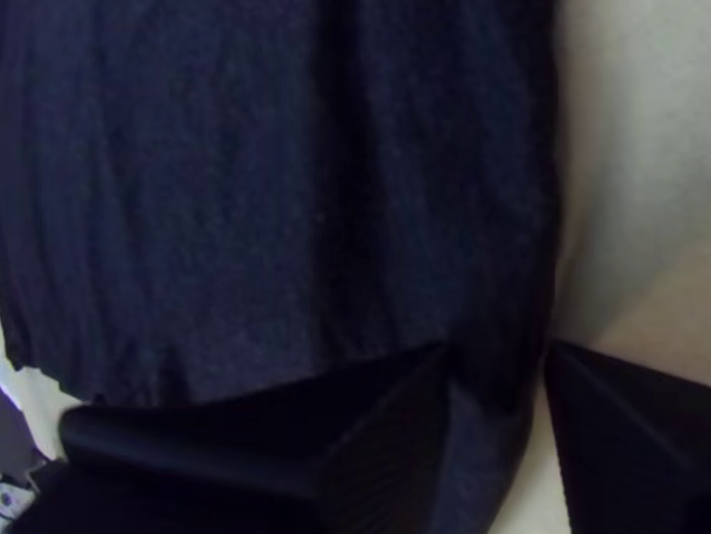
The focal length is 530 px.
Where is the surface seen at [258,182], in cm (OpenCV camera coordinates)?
(-2.9, -2.3, 15.1)

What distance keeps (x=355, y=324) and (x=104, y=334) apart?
18.7cm

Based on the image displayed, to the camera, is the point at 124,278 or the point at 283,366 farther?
the point at 124,278

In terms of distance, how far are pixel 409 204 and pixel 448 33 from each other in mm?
38

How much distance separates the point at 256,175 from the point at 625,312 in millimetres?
105

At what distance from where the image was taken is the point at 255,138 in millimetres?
148

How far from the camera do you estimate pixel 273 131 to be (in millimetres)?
141

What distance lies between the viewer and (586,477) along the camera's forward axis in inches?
2.94

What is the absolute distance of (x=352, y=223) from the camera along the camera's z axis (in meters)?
0.128

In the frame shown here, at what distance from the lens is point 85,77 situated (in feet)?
0.735

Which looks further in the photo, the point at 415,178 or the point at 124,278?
the point at 124,278

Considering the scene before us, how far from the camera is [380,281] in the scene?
12.8cm

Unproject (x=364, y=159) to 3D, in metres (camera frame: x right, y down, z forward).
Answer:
(0.002, -0.025, 0.122)

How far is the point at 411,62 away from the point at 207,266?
0.344 ft

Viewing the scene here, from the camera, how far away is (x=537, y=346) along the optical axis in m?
0.104

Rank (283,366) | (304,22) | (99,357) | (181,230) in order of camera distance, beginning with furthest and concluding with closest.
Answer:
(99,357) → (181,230) → (283,366) → (304,22)

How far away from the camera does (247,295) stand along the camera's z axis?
6.58 inches

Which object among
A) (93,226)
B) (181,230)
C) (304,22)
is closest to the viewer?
(304,22)

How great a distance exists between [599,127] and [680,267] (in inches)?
1.24

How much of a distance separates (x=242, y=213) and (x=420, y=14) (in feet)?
0.269

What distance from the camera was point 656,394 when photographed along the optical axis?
0.059m

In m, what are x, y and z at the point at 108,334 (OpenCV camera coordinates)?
(-0.132, 0.037, 0.257)
